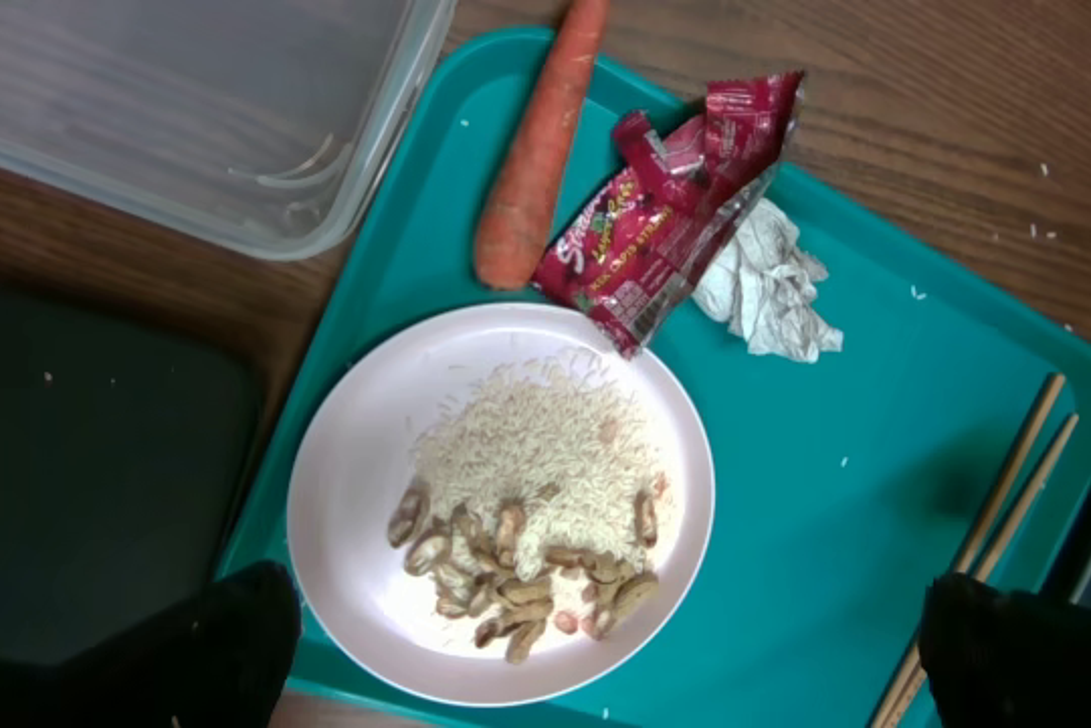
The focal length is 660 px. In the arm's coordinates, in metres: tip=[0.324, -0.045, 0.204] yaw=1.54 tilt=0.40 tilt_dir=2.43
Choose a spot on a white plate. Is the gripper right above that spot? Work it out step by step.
White plate: at (423, 367)
Spot straight below the gripper: (489, 374)
Gap right in the image ≈ -0.028 m
Gap up in the image ≈ 0.004 m
Image right, in the arm's axes = (cos(yaw), sin(yaw)) = (cos(1.54), sin(1.54)) = (0.031, 1.000)
Image up, in the arm's axes = (-sin(yaw), cos(yaw)) = (-1.000, 0.031)
Move = gap right · image right + gap up · image up = -0.028 · (0.031, 1.000) + 0.004 · (-1.000, 0.031) = (-0.005, -0.028) m
Goal = tip + move = (0.324, -0.045) + (-0.005, -0.028) = (0.319, -0.073) m
Distance to move = √((-0.005)² + (-0.028)²) = 0.028 m
Lined up (within 0.02 m)? 0.028 ≥ 0.02, so no
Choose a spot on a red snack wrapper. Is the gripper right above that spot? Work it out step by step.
Red snack wrapper: at (621, 269)
Spot straight below the gripper: (489, 374)
Gap right in the image ≈ 0.057 m
Gap up in the image ≈ 0.046 m
Image right, in the arm's axes = (cos(yaw), sin(yaw)) = (cos(1.54), sin(1.54)) = (0.031, 1.000)
Image up, in the arm's axes = (-sin(yaw), cos(yaw)) = (-1.000, 0.031)
Move = gap right · image right + gap up · image up = 0.057 · (0.031, 1.000) + 0.046 · (-1.000, 0.031) = (-0.044, 0.058) m
Goal = tip + move = (0.324, -0.045) + (-0.044, 0.058) = (0.280, 0.013) m
Distance to move = √((-0.044)² + 0.058²) = 0.073 m
Lined up (within 0.02 m)? 0.073 ≥ 0.02, so no
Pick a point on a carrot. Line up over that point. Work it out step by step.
Carrot: at (514, 229)
Spot straight below the gripper: (489, 374)
Gap right in the image ≈ 0.009 m
Gap up in the image ≈ 0.061 m
Image right, in the arm's axes = (cos(yaw), sin(yaw)) = (cos(1.54), sin(1.54)) = (0.031, 1.000)
Image up, in the arm's axes = (-sin(yaw), cos(yaw)) = (-1.000, 0.031)
Move = gap right · image right + gap up · image up = 0.009 · (0.031, 1.000) + 0.061 · (-1.000, 0.031) = (-0.061, 0.011) m
Goal = tip + move = (0.324, -0.045) + (-0.061, 0.011) = (0.263, -0.034) m
Distance to move = √((-0.061)² + 0.011²) = 0.062 m
Lined up before the move (within 0.02 m)? 0.062 ≥ 0.02, so no
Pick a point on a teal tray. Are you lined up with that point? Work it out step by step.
Teal tray: at (774, 654)
Spot straight below the gripper: (489, 374)
Gap right in the image ≈ 0.153 m
Gap up in the image ≈ -0.161 m
Image right, in the arm's axes = (cos(yaw), sin(yaw)) = (cos(1.54), sin(1.54)) = (0.031, 1.000)
Image up, in the arm's axes = (-sin(yaw), cos(yaw)) = (-1.000, 0.031)
Move = gap right · image right + gap up · image up = 0.153 · (0.031, 1.000) + (-0.161) · (-1.000, 0.031) = (0.166, 0.148) m
Goal = tip + move = (0.324, -0.045) + (0.166, 0.148) = (0.490, 0.103) m
Distance to move = √(0.166² + 0.148²) = 0.222 m
Lined up (within 0.02 m)? 0.222 ≥ 0.02, so no
